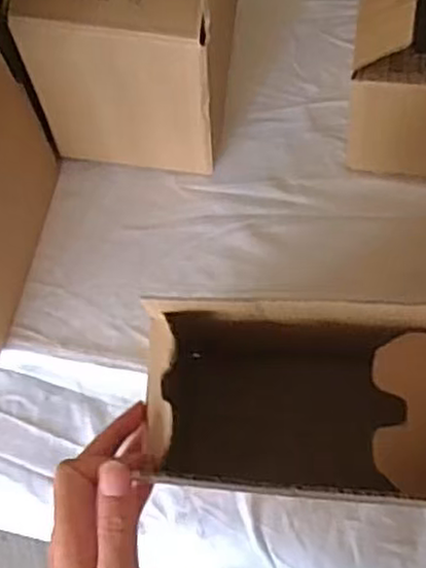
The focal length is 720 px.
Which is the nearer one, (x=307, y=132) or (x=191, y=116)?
(x=191, y=116)

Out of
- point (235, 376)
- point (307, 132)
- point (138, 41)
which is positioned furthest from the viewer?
point (307, 132)

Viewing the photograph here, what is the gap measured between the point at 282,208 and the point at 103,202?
150mm

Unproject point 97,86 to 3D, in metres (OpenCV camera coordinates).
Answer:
(-0.083, -0.142, 0.523)

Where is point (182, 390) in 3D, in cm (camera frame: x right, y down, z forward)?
(-2.2, 7.9, 53.0)

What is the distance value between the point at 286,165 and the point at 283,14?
0.158 m

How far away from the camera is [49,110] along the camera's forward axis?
56.3 cm

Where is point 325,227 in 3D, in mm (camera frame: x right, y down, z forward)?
(91, -45, 575)

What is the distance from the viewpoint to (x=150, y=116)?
543mm

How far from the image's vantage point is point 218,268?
22.44 inches

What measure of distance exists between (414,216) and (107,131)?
25.2cm

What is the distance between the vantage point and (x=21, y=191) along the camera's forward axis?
0.549 m

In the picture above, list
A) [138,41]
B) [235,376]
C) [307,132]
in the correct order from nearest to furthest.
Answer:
[138,41]
[235,376]
[307,132]

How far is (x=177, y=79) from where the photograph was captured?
0.501 meters

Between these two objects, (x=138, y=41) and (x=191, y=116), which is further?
(x=191, y=116)

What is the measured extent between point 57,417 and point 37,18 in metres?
0.278

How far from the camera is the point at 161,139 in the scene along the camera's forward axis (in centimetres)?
57.1

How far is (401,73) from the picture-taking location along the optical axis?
0.492 meters

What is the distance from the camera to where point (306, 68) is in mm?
634

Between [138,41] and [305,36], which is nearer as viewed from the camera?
[138,41]

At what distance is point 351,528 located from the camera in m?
0.486

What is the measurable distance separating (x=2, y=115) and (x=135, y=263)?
154 mm

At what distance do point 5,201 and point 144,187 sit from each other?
12.9 centimetres
